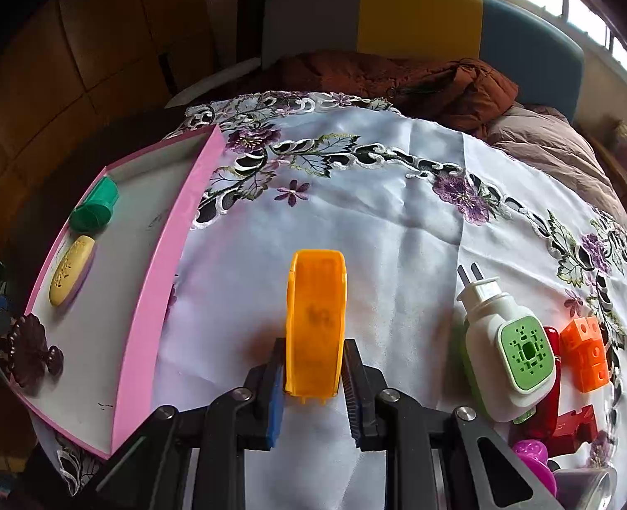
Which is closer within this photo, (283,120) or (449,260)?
(449,260)

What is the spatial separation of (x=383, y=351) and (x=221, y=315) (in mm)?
97

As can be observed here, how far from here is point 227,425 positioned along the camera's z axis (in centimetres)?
6.0

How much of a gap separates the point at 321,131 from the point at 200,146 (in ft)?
0.445

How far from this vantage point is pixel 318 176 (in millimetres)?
211

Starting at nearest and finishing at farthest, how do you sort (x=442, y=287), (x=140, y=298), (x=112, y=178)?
(x=140, y=298) < (x=442, y=287) < (x=112, y=178)

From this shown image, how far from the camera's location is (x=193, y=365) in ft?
0.407

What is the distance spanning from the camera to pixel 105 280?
0.539 ft

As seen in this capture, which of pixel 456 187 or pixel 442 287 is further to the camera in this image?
pixel 456 187

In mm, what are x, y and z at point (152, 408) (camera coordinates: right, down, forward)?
(-96, 88, 107)

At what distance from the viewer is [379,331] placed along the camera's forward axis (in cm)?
13.5

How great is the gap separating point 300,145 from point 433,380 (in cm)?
24.3

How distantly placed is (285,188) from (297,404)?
160 mm

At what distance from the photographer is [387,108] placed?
343 mm

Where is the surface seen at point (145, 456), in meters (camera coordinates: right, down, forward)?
(-0.046, 0.053, 0.041)

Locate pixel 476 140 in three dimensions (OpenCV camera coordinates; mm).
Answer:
(214, -157, 263)

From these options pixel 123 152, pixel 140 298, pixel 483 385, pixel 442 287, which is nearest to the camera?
pixel 483 385

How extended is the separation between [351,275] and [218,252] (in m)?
0.094

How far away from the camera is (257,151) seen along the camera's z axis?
0.831ft

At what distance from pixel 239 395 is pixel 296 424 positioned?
0.169 feet

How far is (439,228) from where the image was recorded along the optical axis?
177 mm

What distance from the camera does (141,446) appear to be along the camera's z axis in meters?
0.044

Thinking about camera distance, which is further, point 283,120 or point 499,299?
point 283,120
